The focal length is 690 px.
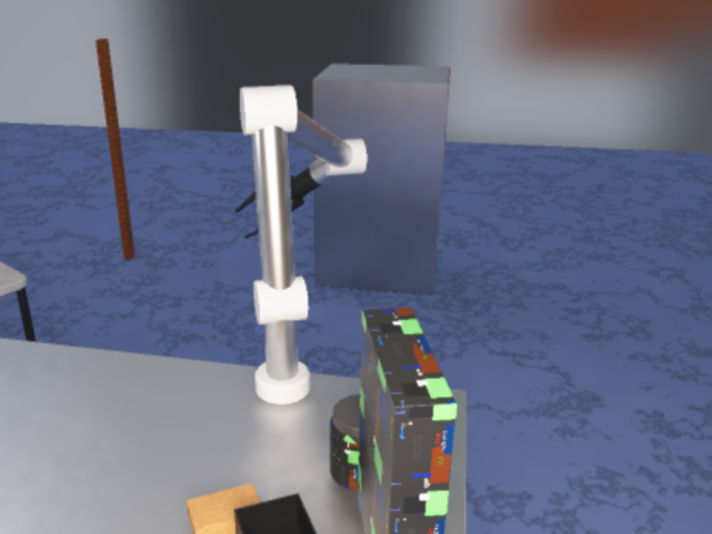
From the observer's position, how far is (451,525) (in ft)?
2.87

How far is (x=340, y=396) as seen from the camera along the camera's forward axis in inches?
43.87

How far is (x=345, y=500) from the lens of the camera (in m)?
0.91

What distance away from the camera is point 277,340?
1.06 m

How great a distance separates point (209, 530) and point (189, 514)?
0.04 m

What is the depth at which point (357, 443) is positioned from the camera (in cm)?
88.1

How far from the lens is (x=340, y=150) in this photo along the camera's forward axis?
124.8 cm

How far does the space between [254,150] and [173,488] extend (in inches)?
19.05

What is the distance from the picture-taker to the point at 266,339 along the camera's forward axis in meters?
1.07

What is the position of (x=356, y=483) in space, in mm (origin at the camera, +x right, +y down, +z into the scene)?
(-1, 284, 908)

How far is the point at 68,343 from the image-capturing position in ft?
8.39

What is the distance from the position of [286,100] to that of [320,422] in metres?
0.48

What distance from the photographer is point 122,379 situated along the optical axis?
113.8 cm

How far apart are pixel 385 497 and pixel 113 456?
1.514 feet

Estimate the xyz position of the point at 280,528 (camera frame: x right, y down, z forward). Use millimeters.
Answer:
(-94, 324, 852)

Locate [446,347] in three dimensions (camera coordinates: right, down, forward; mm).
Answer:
(337, 299, 2613)
